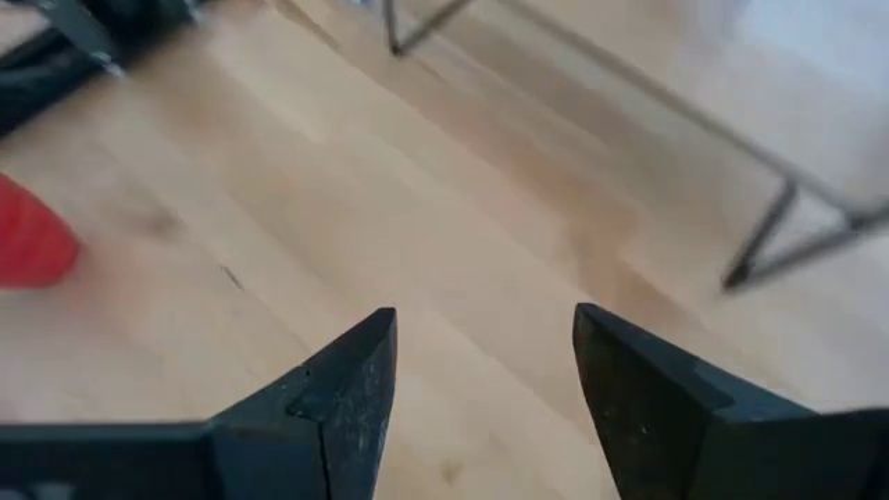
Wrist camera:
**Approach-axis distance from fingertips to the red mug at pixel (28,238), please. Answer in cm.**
Looks like 23.1 centimetres.

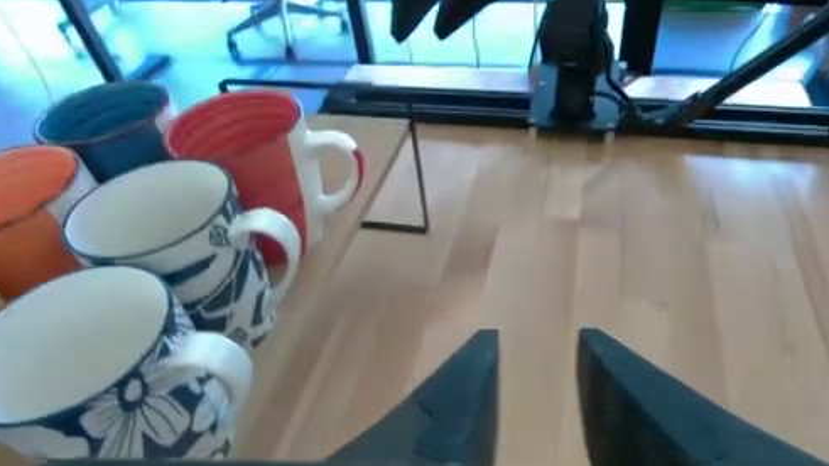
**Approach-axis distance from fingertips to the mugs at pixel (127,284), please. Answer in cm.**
Looks like 13.5 centimetres.

